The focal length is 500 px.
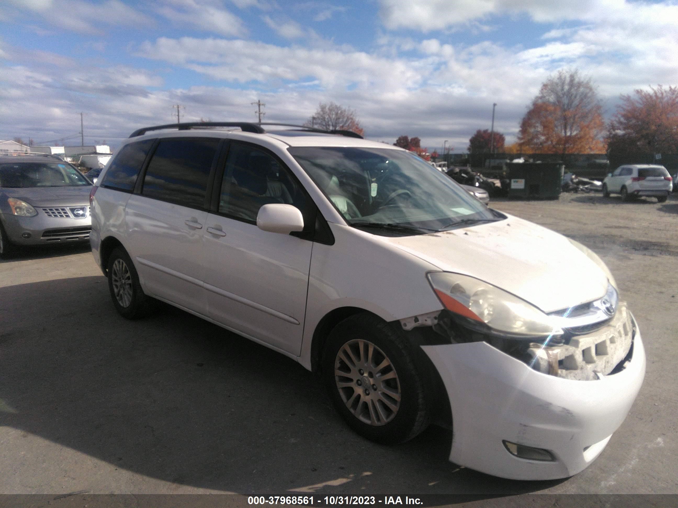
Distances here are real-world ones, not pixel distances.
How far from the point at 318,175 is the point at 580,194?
2600cm

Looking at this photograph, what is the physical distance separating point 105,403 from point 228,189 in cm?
171

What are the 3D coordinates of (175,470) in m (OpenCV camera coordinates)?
(-0.88, 1.17, 2.70)

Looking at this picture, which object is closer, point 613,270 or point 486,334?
point 486,334

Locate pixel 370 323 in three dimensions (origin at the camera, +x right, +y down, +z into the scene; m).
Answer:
(0.17, 0.38, 2.73)

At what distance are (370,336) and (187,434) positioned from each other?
131 centimetres

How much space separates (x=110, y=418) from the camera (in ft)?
10.6

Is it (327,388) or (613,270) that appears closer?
(327,388)

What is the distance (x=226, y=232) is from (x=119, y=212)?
68.7 inches

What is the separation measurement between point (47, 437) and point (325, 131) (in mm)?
3239

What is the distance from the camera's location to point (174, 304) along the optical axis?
14.1ft

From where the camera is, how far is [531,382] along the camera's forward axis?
228 cm

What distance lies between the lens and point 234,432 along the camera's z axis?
10.1ft

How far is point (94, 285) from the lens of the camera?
6.44 metres

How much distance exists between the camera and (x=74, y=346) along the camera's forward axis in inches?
173

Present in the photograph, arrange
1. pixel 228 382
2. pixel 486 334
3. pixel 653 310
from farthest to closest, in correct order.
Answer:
pixel 653 310 → pixel 228 382 → pixel 486 334

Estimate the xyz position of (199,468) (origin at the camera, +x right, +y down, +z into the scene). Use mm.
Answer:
(-754, 1161, 2717)

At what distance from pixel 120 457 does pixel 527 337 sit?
7.48 feet

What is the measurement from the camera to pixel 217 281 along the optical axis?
12.1ft

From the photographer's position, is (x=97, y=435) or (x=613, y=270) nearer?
(x=97, y=435)

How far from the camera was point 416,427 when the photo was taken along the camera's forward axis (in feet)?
8.73

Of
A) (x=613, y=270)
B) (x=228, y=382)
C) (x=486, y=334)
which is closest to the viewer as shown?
(x=486, y=334)

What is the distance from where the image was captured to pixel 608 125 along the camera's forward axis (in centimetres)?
4919
